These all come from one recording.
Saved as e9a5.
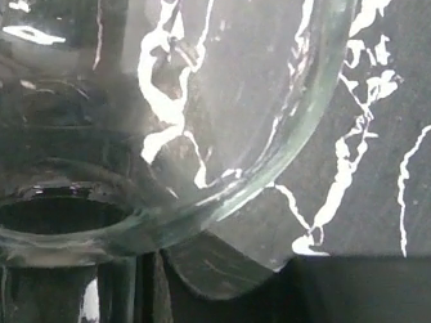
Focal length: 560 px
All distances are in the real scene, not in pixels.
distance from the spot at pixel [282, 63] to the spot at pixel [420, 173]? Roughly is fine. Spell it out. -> five centimetres
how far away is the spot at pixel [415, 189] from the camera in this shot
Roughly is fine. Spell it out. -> seventeen centimetres
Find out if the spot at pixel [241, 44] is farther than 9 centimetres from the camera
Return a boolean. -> true
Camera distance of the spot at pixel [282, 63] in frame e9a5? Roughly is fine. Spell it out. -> fifteen centimetres
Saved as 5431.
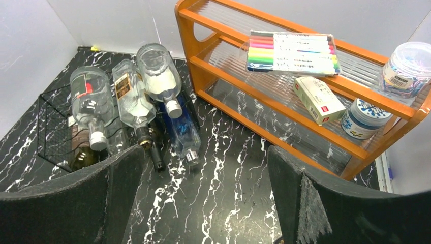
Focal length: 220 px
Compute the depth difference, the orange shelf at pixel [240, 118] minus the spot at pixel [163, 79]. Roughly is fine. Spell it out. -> nine centimetres
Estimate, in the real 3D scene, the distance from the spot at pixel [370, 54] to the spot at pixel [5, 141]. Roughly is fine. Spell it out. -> one hundred centimetres
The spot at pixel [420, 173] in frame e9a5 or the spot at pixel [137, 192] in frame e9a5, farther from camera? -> the spot at pixel [420, 173] in frame e9a5
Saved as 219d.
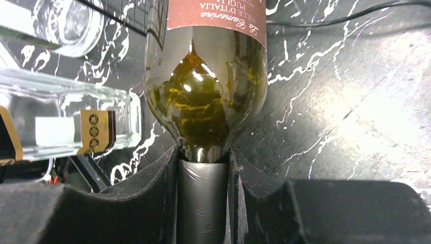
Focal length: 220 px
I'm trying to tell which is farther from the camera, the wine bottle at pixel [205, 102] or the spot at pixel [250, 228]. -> the wine bottle at pixel [205, 102]
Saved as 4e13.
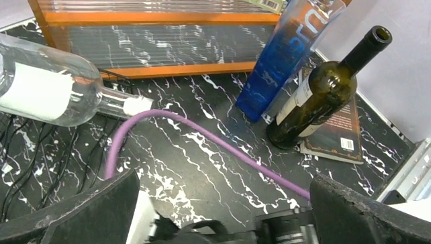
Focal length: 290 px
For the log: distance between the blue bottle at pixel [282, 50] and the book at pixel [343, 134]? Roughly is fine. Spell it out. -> twenty-nine centimetres
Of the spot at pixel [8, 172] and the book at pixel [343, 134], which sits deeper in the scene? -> the book at pixel [343, 134]
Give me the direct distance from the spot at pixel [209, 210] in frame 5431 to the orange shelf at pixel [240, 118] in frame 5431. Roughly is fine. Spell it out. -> twenty-seven centimetres
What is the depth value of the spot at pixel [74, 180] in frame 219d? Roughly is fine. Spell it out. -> twenty-nine centimetres
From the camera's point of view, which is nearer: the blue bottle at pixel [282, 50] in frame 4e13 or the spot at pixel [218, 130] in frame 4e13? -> the blue bottle at pixel [282, 50] in frame 4e13
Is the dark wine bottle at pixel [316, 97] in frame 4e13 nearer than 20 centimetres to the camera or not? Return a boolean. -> false
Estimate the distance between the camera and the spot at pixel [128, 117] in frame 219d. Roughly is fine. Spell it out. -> twenty-three centimetres
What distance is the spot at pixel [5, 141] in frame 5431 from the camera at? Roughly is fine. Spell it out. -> sixty-nine centimetres
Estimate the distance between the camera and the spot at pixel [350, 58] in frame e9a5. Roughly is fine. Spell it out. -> fifteen centimetres
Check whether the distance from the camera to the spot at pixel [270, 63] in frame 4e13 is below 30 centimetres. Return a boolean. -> false
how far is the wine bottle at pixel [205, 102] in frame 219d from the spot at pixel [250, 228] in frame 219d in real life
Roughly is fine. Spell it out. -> six centimetres
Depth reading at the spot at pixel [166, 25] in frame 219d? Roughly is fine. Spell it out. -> eleven centimetres
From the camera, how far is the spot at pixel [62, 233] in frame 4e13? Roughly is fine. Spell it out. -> eight centimetres
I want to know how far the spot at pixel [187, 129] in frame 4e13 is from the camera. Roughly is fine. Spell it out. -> fifty-six centimetres
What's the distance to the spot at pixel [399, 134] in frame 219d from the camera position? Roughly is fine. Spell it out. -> sixteen centimetres
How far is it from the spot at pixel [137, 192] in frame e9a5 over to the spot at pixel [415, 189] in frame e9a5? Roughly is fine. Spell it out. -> nine centimetres
